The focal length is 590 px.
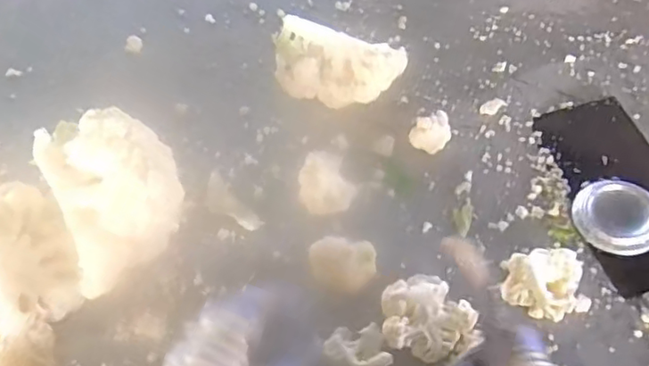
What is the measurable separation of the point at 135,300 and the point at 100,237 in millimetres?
64

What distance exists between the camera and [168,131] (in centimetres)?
52.8

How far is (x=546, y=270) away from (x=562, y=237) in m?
0.058

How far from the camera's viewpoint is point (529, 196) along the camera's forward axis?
0.466 m

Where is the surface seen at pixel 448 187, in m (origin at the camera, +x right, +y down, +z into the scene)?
(0.100, 0.004, 0.476)

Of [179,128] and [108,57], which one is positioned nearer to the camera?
[179,128]

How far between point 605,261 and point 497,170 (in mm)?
107

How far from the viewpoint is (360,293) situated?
16.48 inches

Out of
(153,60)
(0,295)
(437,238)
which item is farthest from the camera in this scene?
(153,60)

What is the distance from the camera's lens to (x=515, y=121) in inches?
20.12

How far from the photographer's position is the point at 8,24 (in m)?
0.629

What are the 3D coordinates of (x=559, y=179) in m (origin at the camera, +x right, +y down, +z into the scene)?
(0.188, -0.002, 0.471)

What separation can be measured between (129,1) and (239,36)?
0.137 meters

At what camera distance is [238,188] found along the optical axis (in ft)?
1.592

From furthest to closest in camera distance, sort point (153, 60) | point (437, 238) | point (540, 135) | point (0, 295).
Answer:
point (153, 60) → point (540, 135) → point (437, 238) → point (0, 295)

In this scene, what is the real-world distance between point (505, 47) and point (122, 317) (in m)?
0.413

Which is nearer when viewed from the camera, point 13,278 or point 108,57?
point 13,278

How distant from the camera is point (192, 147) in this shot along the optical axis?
51.4 centimetres

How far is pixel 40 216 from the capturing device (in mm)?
425

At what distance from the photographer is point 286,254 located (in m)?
0.453

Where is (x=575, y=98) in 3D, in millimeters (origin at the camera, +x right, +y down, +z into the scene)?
(220, -74, 517)

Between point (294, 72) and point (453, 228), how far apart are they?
190mm

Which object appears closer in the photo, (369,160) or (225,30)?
(369,160)
